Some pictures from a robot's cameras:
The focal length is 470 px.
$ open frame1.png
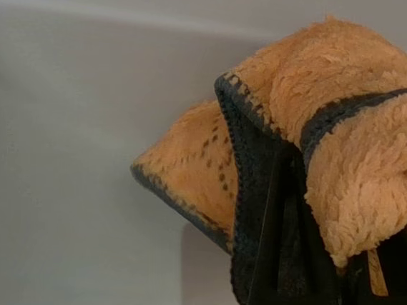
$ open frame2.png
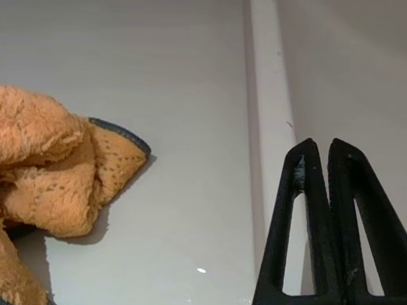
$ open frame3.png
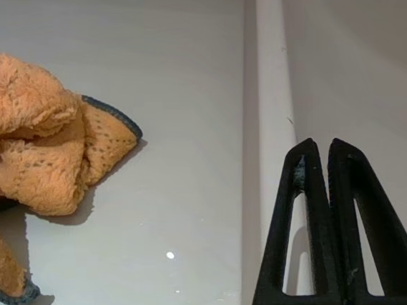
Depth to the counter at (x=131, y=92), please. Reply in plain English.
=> The camera sees the counter at (x=131, y=92) at a depth of 31.3 centimeters.
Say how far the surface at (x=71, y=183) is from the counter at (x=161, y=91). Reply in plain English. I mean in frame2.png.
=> As the crow flies, the surface at (x=71, y=183) to the counter at (x=161, y=91) is 11.3 centimeters.
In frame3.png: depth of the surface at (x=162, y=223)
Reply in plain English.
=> The camera sees the surface at (x=162, y=223) at a depth of 24.1 centimeters.
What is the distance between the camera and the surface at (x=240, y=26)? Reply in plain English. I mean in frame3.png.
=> From the lens, the surface at (x=240, y=26) is about 36.5 centimeters away.
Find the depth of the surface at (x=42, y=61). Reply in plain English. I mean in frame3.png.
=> By my estimate, the surface at (x=42, y=61) is 33.5 centimeters from the camera.
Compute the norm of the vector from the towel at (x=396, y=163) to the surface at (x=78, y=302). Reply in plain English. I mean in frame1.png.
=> The direct distance between the towel at (x=396, y=163) and the surface at (x=78, y=302) works out to 17.6 centimeters.
